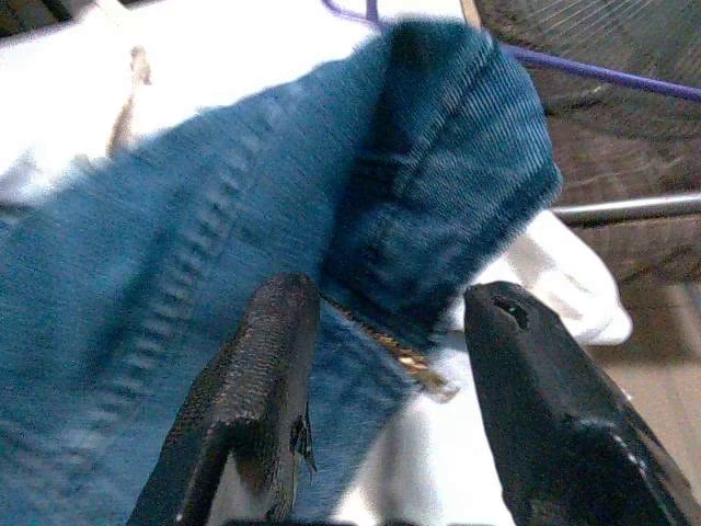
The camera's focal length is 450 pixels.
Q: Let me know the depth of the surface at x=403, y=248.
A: About 11.6 centimeters
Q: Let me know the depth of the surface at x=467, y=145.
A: About 10.2 centimeters
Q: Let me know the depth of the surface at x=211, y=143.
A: About 12.0 centimeters
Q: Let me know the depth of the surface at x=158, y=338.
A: About 12.0 centimeters
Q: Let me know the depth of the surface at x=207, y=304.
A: About 11.7 centimeters
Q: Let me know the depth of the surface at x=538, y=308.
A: About 8.6 centimeters
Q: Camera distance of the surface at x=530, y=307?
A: About 8.7 centimeters
